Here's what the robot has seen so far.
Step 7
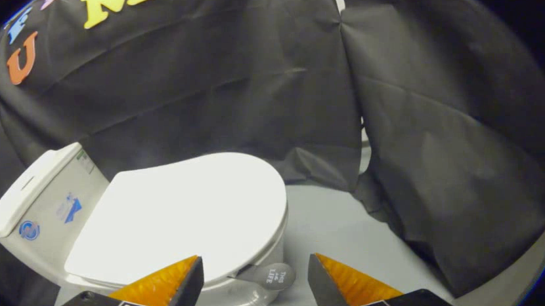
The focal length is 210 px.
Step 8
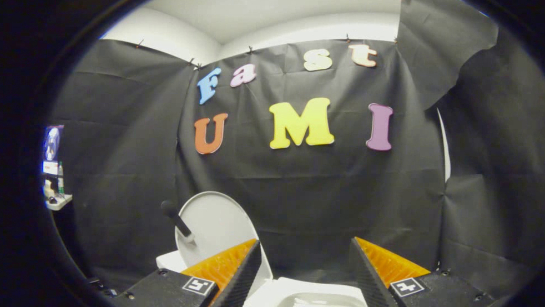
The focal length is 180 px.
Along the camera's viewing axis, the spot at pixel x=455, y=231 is 14.9 inches out.
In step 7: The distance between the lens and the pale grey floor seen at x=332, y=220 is 32.7 inches.
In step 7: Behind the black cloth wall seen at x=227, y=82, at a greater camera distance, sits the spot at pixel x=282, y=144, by 8.2 inches.
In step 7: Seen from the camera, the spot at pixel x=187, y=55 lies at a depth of 29.6 inches.
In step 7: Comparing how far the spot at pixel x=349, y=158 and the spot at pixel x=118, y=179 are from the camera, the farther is the spot at pixel x=349, y=158.
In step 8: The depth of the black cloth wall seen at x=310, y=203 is 39.3 inches.
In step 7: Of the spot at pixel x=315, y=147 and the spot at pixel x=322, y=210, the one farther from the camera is the spot at pixel x=315, y=147.
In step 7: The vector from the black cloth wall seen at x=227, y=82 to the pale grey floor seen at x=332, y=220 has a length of 32.3 inches.
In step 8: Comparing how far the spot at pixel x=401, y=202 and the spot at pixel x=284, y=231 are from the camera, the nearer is the spot at pixel x=401, y=202.
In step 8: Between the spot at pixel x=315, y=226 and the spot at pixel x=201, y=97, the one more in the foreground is the spot at pixel x=315, y=226.
